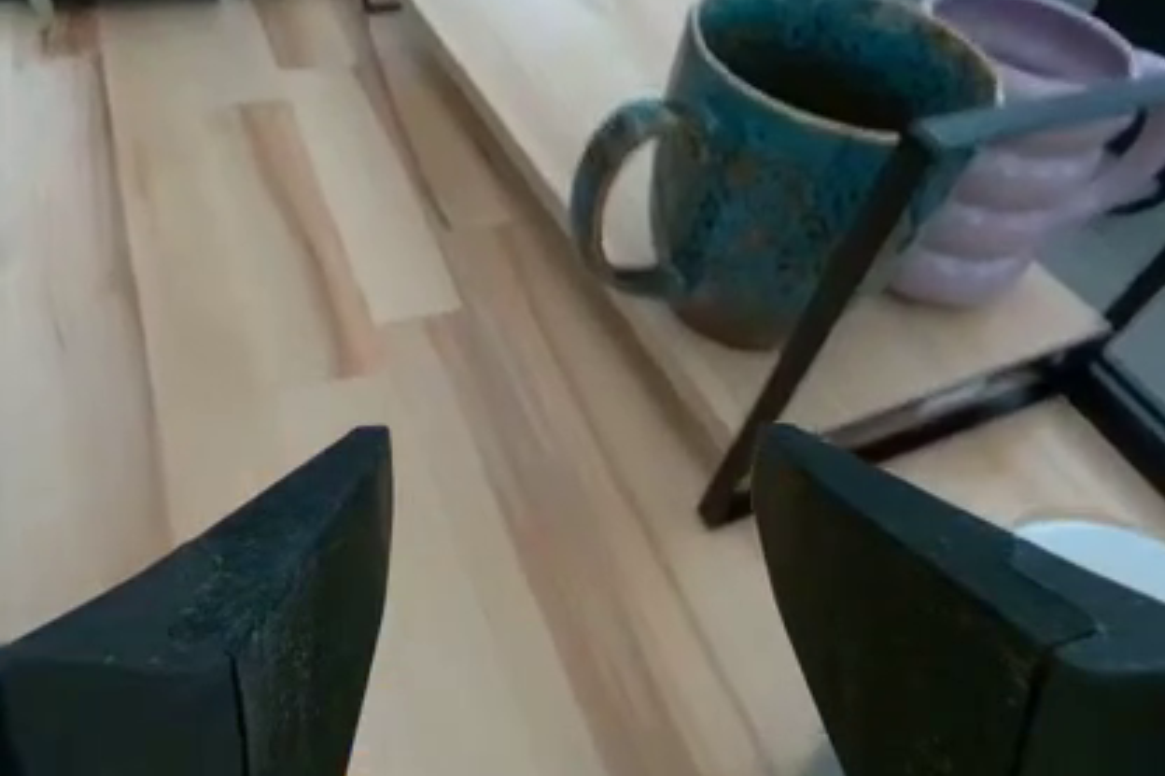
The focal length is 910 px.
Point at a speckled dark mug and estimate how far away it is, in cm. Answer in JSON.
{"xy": [819, 63], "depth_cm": 33.5}
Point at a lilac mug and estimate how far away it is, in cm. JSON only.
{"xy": [1048, 180], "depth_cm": 32.8}
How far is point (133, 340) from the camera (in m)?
0.37
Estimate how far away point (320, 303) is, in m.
0.40
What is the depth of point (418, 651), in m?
0.30
